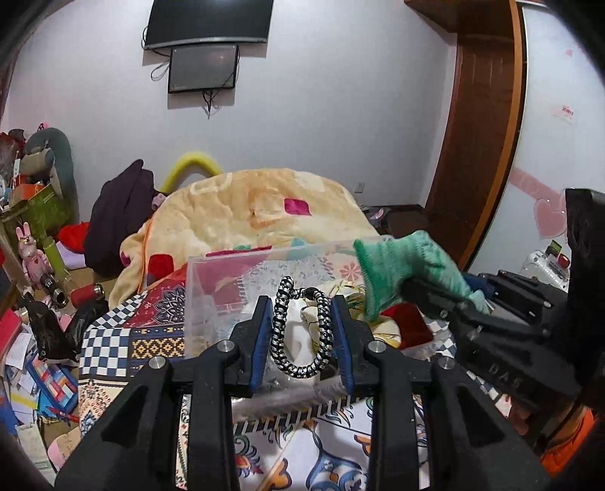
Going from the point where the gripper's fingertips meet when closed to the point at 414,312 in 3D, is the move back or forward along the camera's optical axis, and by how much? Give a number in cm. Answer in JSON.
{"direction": "forward", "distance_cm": 6.2}

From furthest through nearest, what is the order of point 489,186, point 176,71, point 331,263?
point 489,186
point 176,71
point 331,263

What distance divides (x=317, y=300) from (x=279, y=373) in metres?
0.06

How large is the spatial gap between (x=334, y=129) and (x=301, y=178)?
36.76 inches

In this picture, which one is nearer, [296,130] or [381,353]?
[381,353]

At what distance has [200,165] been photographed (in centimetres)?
130.6

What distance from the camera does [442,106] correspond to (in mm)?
1671

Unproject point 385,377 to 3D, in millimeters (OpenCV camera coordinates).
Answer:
(27, 43, 63)

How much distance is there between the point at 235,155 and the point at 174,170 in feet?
1.35

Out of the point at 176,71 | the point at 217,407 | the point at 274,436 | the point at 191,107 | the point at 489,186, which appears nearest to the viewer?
the point at 217,407

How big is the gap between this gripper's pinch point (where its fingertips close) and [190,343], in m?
0.09

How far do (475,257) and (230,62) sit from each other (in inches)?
73.54

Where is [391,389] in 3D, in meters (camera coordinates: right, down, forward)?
(0.027, 0.044, 0.057)

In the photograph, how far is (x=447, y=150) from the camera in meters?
1.79

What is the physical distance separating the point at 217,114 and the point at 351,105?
0.93 meters

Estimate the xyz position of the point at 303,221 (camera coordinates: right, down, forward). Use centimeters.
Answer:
(0.2, -6.1, 64.9)

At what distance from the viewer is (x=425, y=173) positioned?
6.793 ft

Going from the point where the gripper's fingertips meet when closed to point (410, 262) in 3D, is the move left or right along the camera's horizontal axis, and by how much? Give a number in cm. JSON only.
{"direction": "right", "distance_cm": 7.0}

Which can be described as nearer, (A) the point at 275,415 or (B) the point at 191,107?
(A) the point at 275,415

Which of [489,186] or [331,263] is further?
[489,186]

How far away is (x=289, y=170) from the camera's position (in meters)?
0.82

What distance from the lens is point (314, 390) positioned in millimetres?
131

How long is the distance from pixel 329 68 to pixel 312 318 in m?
1.64

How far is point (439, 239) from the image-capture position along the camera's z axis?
203.9 centimetres

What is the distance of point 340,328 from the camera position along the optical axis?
9.4cm

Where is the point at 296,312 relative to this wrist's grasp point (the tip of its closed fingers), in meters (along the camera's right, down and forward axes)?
(-0.005, 0.018, 0.041)

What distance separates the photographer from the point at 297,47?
3.546 ft
